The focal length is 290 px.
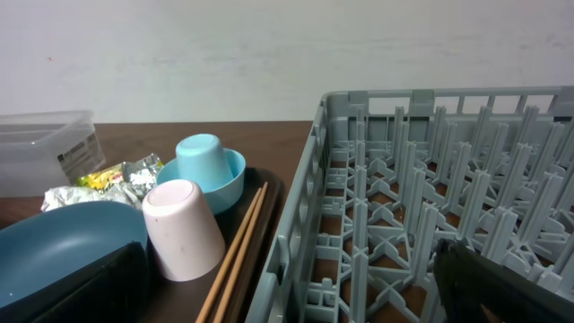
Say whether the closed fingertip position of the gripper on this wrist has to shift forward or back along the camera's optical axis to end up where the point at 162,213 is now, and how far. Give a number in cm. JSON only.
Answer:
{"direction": "forward", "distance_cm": 16.2}

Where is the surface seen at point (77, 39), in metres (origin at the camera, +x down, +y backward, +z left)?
(-0.262, -0.628, 0.451)

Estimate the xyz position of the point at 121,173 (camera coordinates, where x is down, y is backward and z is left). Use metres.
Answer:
(0.020, -0.429, 0.241)

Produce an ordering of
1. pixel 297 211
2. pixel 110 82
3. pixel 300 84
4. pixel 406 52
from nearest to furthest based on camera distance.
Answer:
pixel 297 211 < pixel 406 52 < pixel 300 84 < pixel 110 82

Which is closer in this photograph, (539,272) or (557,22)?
(539,272)

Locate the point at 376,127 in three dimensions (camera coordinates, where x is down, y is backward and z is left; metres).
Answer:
(-0.050, -0.452, -0.143)

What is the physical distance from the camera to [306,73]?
571 millimetres

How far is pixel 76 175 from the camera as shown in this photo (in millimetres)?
464

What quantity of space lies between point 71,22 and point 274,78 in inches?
17.78

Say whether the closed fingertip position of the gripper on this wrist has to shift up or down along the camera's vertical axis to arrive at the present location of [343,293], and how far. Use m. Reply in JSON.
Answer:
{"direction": "down", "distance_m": 0.082}

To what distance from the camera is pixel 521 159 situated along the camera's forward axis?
0.294 m

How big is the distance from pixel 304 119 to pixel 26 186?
491 mm

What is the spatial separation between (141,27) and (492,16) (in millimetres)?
645

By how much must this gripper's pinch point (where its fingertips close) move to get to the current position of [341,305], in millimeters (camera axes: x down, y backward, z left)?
(85, -145, -47)

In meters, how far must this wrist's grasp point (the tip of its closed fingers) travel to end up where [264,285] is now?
0.083

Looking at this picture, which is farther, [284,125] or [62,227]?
[284,125]

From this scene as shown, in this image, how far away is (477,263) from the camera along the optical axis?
0.076 meters

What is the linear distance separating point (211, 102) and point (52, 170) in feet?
1.033

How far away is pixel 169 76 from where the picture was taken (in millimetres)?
629

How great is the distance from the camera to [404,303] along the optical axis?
9.39 inches

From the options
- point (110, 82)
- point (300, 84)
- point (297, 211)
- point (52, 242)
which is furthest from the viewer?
point (110, 82)

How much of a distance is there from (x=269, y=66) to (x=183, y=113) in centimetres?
23.4

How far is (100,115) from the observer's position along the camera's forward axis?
0.715 meters

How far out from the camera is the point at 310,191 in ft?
0.950

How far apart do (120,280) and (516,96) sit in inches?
21.22

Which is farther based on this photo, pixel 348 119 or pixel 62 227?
pixel 348 119

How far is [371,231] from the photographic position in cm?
30.8
